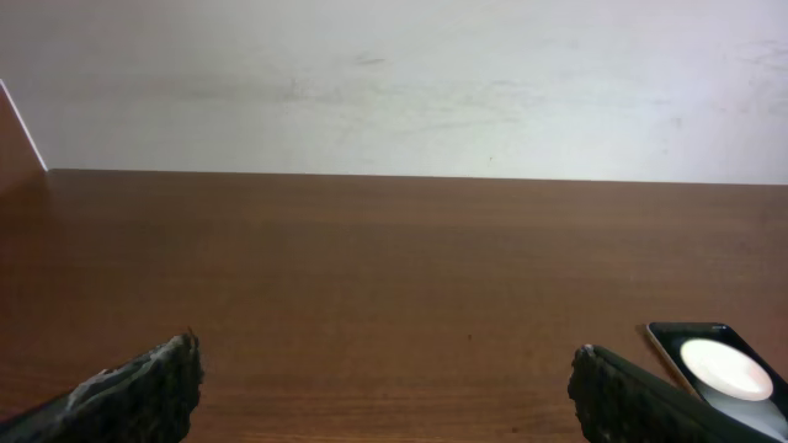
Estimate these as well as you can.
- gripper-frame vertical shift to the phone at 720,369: down by 164 mm
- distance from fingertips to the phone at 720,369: 337 mm
